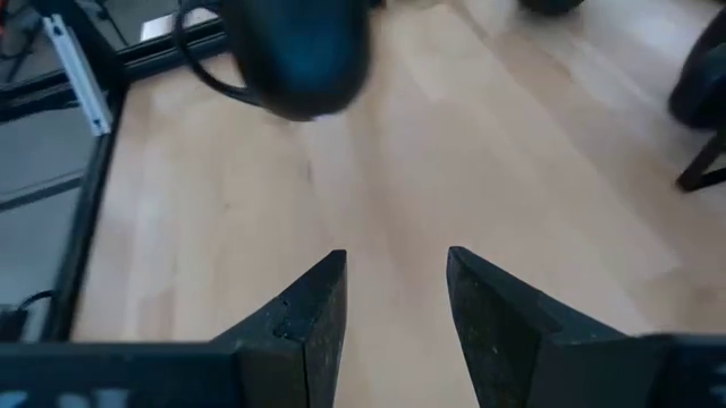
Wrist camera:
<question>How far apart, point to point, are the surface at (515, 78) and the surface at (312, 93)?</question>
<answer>Measured in 3D, the distance from the surface at (515, 78) to the surface at (312, 93) is 258 millimeters.</answer>
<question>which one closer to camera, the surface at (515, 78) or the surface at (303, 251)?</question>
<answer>For the surface at (515, 78) versus the surface at (303, 251), closer to the camera is the surface at (303, 251).</answer>
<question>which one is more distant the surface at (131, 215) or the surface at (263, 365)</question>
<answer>Of the surface at (131, 215) and the surface at (263, 365), the camera is farther from the surface at (131, 215).</answer>
